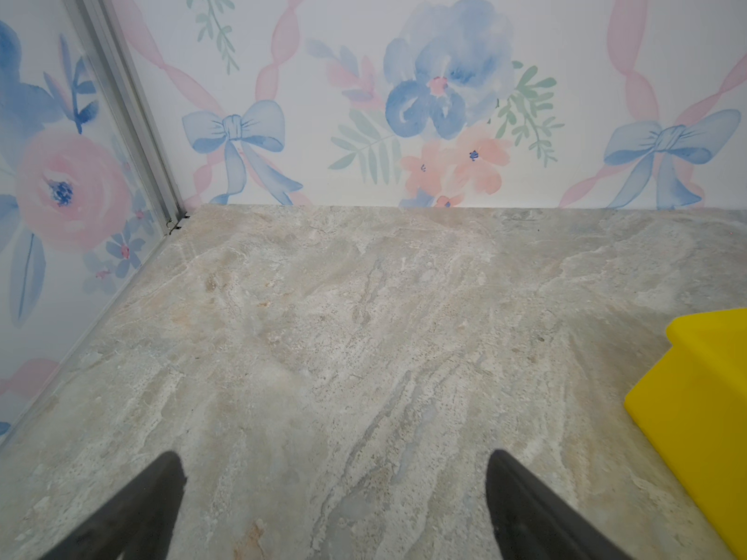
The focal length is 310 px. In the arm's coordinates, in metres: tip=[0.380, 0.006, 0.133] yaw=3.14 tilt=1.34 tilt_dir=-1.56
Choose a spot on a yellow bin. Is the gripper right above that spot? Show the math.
Yellow bin: pixel (707, 405)
Going straight down, the gripper lands: below the picture
Gap right in the picture ≈ 0.208 m
Gap up in the picture ≈ 0.052 m
Picture right, in the arm's axes = (cos(yaw), sin(yaw)) = (cos(3.14), sin(3.14)) = (-1.000, 0.002)
Picture up, in the arm's axes = (-sin(yaw), cos(yaw)) = (-0.002, -1.000)
Move = gap right · picture right + gap up · picture up = 0.208 · (-1.000, 0.002) + 0.052 · (-0.002, -1.000) = (-0.208, -0.052) m
Goal = tip + move = (0.380, 0.006) + (-0.208, -0.052) = (0.172, -0.046) m
Distance to move = √((-0.208)² + (-0.052)²) = 0.214 m
Lined up (within 0.02 m)? 0.214 ≥ 0.02, so no
